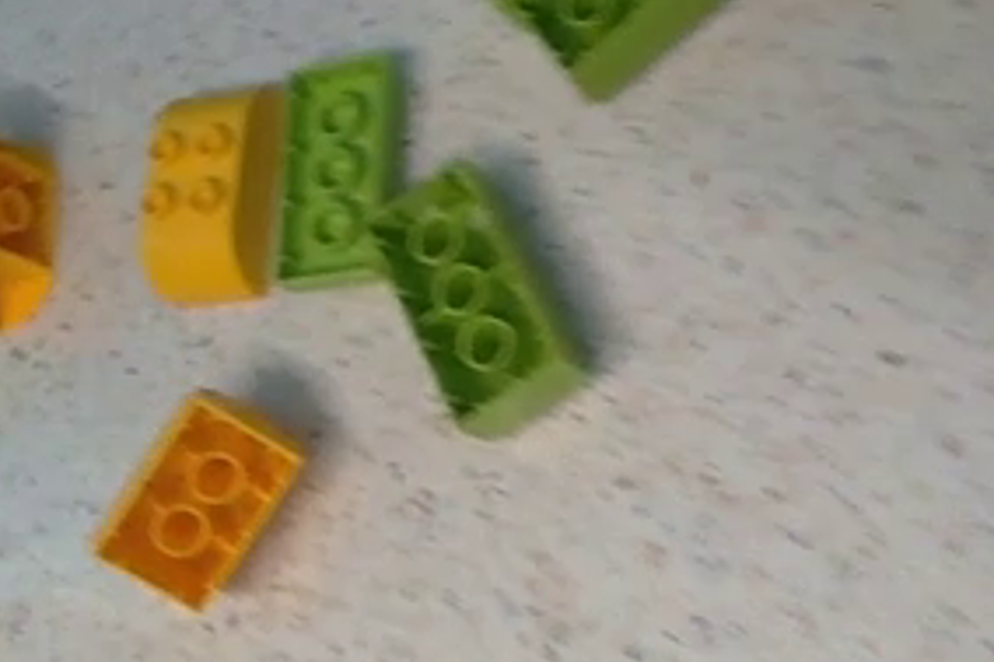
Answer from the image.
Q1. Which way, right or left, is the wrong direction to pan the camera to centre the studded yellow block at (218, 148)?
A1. right

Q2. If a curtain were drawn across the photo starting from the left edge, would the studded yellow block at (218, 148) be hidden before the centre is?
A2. yes

